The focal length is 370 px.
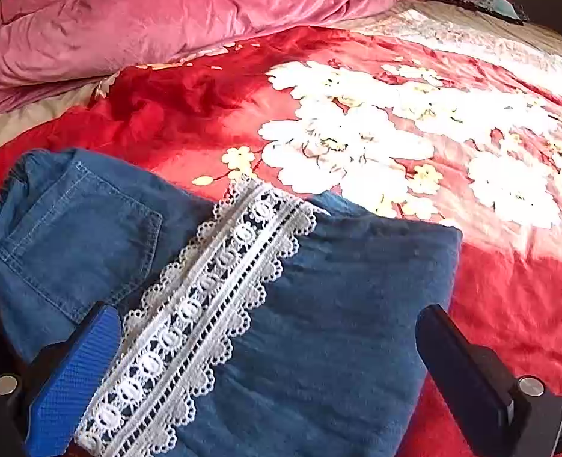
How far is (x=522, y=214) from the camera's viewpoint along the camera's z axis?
0.962ft

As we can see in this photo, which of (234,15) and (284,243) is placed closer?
(284,243)

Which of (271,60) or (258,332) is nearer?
(258,332)

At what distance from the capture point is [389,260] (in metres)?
0.22

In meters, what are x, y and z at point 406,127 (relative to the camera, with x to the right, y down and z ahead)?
(0.139, -0.109, 0.380)

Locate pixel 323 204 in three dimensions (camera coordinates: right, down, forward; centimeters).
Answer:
(3.1, -1.8, 27.4)

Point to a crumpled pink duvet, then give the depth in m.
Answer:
(163, 15), 0.502 m

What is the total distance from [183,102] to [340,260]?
0.973ft

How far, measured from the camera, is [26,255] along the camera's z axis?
223mm

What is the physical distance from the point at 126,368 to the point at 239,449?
0.240 ft

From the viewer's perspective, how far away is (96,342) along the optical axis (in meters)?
0.09

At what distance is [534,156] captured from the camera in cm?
35.8

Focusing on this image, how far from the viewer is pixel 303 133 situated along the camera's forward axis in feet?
1.21

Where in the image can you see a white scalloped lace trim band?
(199, 322)

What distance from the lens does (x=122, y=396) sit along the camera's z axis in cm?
16.9

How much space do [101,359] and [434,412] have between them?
17.3 cm

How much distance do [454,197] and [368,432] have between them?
0.726 feet

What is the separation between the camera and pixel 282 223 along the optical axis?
0.792 feet

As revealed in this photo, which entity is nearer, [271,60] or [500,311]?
[500,311]
